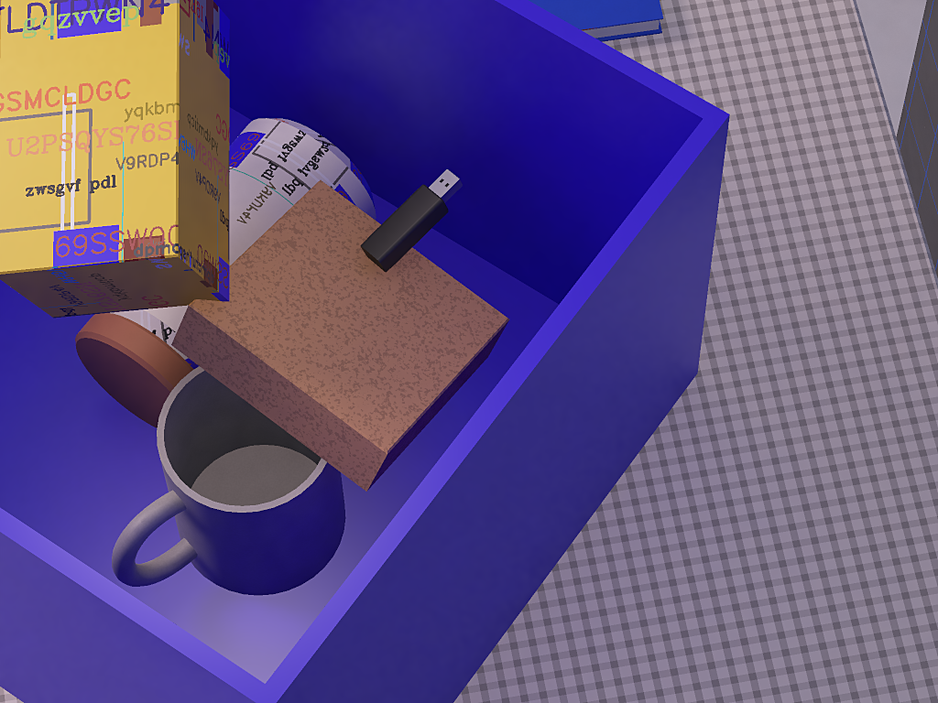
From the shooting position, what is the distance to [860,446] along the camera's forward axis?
1.30m

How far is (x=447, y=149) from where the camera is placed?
1279 mm

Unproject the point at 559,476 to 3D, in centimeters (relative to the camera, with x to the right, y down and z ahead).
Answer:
(3.7, 5.2, 119.5)

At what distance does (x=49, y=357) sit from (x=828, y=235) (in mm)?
366

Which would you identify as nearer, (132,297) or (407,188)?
(132,297)

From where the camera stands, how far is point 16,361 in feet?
4.34

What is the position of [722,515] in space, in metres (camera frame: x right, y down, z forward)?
(0.113, 0.073, 1.286)

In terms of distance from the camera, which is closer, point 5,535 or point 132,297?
point 5,535

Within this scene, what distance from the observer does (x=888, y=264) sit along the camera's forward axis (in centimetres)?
134.4

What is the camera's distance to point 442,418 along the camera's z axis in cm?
130.6

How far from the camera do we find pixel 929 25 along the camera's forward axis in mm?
1875

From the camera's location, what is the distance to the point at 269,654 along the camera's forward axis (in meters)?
1.25

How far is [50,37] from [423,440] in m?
0.26

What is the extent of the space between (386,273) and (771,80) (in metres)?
0.26

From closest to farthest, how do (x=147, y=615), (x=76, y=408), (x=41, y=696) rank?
(x=147, y=615) < (x=41, y=696) < (x=76, y=408)

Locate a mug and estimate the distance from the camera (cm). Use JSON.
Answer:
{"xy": [238, 473], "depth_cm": 129.1}

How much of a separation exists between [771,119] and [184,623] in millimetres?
374

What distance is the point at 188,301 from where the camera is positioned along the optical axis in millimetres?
1187
